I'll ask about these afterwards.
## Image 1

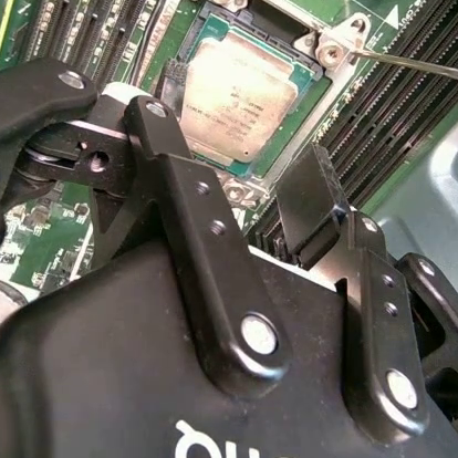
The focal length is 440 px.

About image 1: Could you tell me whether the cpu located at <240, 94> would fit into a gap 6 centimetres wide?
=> yep
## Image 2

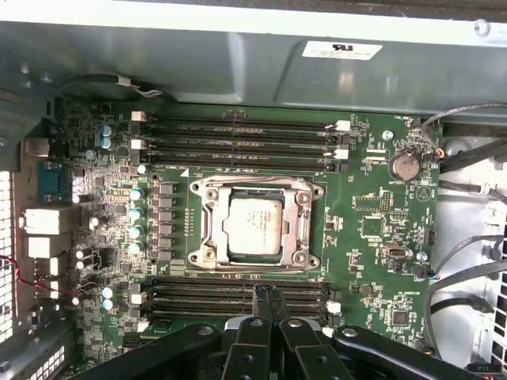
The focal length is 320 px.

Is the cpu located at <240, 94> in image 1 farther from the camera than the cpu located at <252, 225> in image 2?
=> nope
